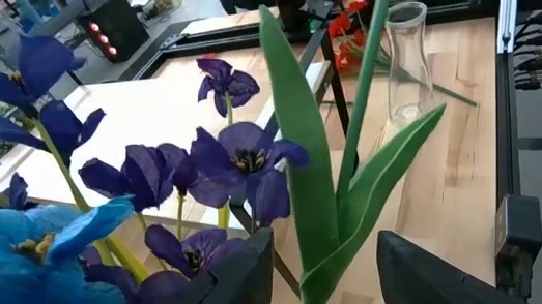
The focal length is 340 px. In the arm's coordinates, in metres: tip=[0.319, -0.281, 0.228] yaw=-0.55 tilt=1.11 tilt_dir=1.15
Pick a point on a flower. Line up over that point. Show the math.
Flower: pixel (236, 83)
Where the gripper would land: below the picture
Offset right in the picture ≈ -0.037 m
Offset up in the picture ≈ 0.087 m
Picture right, in the arm's axes = (cos(yaw), sin(yaw)) = (cos(-0.55), sin(-0.55)) = (0.853, -0.523)
Picture up, in the arm's axes = (-sin(yaw), cos(yaw)) = (0.523, 0.853)
Move = offset right · picture right + offset up · picture up = -0.037 · (0.853, -0.523) + 0.087 · (0.523, 0.853) = (0.014, 0.094) m
Target = tip + move = (0.319, -0.281) + (0.014, 0.094) = (0.333, -0.187) m
Distance to move = √(0.014² + 0.094²) = 0.095 m
Lined up before moving (within 0.02 m)? 0.095 ≥ 0.02, so no
